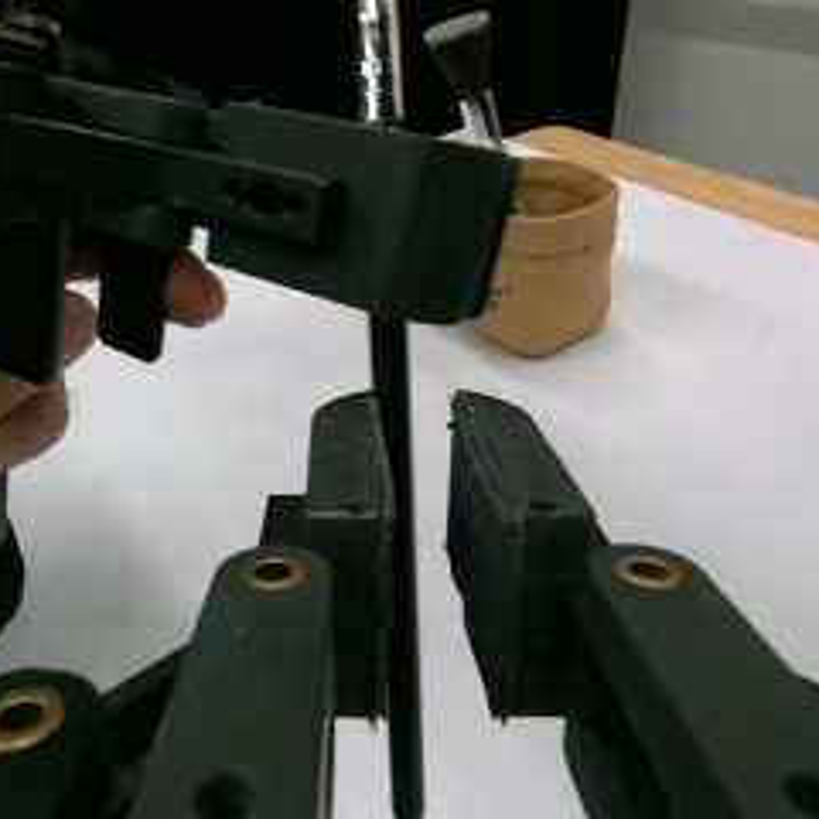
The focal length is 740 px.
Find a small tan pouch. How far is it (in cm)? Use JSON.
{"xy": [551, 298], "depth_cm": 35.8}
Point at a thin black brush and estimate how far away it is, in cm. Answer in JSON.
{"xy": [458, 39], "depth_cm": 30.8}
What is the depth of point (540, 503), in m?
0.078
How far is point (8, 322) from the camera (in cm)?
14.4
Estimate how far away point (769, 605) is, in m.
0.252
